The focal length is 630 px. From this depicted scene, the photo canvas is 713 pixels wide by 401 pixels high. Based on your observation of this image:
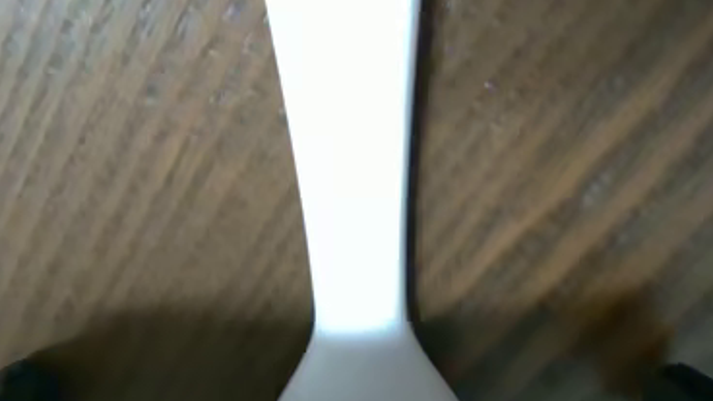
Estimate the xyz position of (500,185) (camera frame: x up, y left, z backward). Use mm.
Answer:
(2, -19, -83)

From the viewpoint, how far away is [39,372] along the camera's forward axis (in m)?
0.094

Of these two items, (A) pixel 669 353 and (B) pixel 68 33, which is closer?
(B) pixel 68 33

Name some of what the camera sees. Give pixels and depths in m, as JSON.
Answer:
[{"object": "white plastic spoon", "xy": [357, 175], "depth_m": 0.081}]

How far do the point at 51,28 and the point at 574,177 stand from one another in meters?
0.067

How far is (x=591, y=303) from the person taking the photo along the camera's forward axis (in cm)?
9.3

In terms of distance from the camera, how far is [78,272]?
3.47 inches

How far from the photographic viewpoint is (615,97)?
7.8 cm

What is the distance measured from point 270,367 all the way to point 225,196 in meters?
0.030

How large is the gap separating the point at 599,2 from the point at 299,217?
0.045m

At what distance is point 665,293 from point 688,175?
19mm

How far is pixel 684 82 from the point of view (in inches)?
3.03

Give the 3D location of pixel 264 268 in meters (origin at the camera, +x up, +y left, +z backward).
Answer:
(-0.009, 0.013, -0.088)

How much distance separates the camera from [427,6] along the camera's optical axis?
2.83 inches

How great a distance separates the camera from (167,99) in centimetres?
7.6

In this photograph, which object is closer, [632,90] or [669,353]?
[632,90]

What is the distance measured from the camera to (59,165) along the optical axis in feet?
0.262
